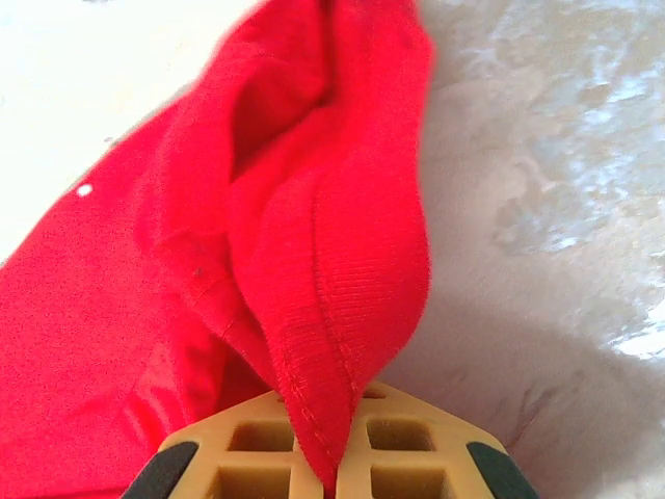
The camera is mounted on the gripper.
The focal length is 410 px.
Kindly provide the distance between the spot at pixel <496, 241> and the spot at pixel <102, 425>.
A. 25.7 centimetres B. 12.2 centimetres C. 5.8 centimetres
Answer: A
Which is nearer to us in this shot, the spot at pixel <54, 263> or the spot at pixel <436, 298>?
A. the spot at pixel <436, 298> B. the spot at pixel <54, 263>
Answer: A
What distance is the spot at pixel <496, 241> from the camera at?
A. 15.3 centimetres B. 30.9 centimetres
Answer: A
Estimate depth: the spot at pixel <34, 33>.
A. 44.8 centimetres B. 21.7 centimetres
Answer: B
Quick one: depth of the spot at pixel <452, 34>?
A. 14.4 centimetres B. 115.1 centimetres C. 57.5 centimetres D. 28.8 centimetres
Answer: A
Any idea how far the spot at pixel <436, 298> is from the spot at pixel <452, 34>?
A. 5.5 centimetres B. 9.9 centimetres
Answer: B
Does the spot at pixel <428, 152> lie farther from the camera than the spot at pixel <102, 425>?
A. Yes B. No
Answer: B
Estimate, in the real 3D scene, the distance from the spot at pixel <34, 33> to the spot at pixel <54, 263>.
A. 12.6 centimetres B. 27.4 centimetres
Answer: A
